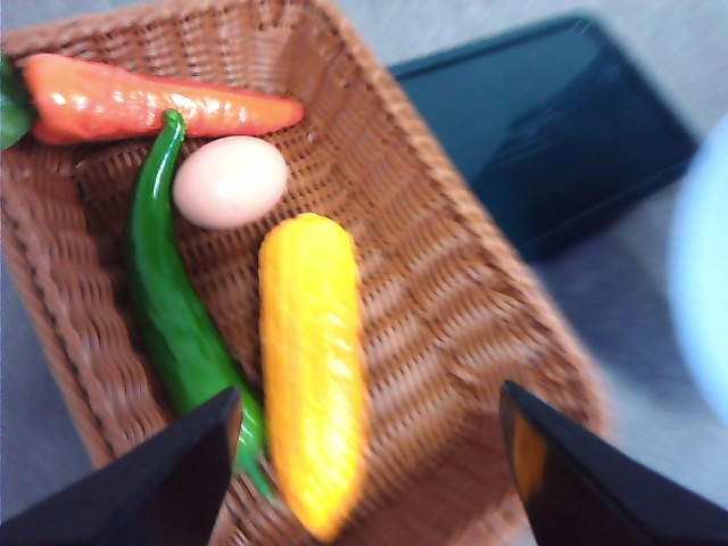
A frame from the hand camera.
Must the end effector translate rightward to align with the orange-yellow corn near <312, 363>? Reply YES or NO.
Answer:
NO
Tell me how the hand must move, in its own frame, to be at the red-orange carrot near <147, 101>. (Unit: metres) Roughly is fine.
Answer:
Left 0.11 metres, up 0.06 metres and forward 0.16 metres
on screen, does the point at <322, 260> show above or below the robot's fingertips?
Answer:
Above
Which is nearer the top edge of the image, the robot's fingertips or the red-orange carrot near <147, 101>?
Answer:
The red-orange carrot near <147, 101>
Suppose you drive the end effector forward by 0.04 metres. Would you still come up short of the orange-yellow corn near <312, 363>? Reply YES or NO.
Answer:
YES
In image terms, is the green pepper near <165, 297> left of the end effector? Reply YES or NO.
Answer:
YES
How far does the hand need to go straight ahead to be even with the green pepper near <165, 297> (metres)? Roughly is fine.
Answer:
0.11 metres
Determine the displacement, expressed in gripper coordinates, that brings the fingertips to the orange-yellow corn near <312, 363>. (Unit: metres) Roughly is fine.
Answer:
Left 0.03 metres, down 0.04 metres and forward 0.09 metres
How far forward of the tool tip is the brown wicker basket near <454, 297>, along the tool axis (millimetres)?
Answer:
147 millimetres
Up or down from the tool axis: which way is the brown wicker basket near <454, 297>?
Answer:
Down
